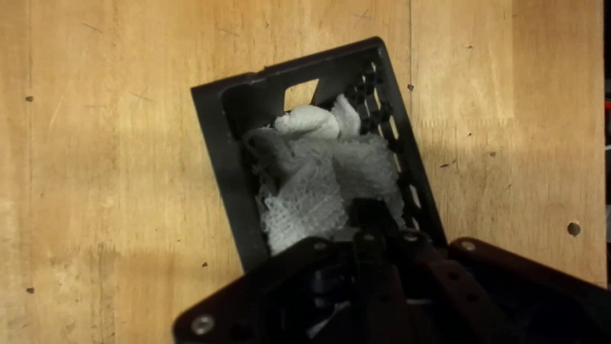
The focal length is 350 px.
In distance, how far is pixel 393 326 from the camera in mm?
76

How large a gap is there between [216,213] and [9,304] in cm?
18.6

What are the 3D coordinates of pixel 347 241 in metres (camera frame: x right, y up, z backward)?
(0.015, -0.024, -0.127)

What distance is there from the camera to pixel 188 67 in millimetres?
280

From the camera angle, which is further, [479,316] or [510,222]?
[510,222]

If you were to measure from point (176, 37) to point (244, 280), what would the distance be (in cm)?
24.2

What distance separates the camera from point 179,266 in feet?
0.92

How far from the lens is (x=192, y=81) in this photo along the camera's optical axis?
0.28 metres

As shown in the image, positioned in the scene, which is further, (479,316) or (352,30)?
(352,30)

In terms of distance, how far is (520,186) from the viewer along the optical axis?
26.7 cm

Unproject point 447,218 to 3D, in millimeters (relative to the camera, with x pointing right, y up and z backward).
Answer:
(108, -34, -270)

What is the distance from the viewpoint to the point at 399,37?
27.2 centimetres

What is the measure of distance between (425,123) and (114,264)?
0.27 meters

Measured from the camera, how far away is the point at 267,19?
277 mm

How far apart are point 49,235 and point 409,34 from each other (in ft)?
1.08

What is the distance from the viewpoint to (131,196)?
0.922ft
